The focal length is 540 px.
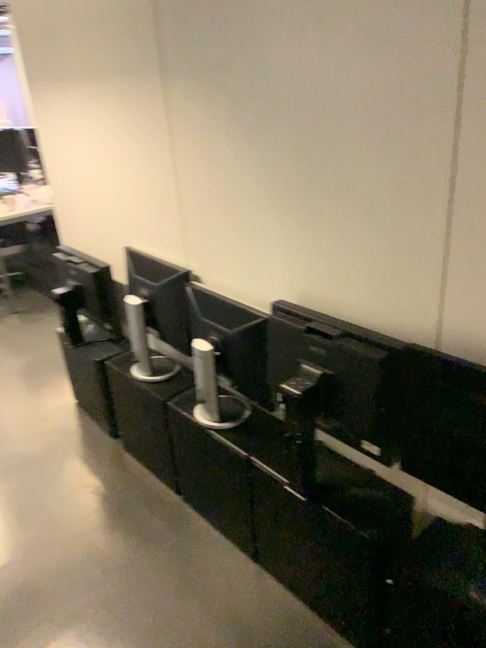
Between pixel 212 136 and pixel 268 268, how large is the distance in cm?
43

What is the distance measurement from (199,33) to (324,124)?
52 cm

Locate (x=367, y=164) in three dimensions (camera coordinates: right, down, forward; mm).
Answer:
(291, -354, 1252)

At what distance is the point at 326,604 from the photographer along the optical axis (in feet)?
5.26

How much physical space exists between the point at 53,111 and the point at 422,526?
2.23 meters

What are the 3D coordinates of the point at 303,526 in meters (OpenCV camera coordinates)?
(0.18, 0.62, 1.60)

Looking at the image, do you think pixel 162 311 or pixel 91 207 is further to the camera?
pixel 91 207

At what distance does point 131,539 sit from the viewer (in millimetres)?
2006

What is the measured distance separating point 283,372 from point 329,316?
8.0 inches

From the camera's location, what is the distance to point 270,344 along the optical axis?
1570 millimetres

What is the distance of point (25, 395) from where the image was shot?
3021 millimetres

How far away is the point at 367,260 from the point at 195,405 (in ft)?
2.85

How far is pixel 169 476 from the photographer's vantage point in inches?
87.5

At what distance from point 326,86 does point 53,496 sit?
1898 millimetres

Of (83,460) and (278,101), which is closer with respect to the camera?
(278,101)

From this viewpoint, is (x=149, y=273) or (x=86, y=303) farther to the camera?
(x=86, y=303)

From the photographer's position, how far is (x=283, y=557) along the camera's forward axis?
1.73 metres

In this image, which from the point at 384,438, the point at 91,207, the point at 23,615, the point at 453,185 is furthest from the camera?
the point at 91,207

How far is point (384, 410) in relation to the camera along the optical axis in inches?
52.9

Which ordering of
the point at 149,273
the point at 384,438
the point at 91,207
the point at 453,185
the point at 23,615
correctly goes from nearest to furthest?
the point at 453,185 → the point at 384,438 → the point at 23,615 → the point at 149,273 → the point at 91,207

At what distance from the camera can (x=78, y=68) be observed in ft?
6.90

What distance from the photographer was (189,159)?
1761 millimetres

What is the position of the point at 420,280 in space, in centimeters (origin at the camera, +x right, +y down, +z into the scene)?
(41, -8, 125)
